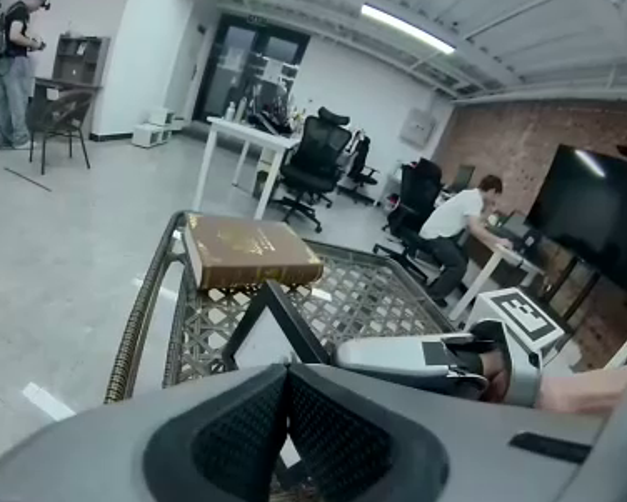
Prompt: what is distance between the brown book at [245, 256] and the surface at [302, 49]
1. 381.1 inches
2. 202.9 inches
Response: 2

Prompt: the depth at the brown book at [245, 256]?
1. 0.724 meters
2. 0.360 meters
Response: 2

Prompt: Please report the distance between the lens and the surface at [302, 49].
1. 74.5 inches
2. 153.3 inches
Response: 2

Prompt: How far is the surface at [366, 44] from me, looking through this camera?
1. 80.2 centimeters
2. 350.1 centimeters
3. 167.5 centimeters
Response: 2

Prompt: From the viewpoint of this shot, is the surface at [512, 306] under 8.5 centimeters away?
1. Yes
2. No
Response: 2

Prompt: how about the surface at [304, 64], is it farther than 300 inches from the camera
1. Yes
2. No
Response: 2

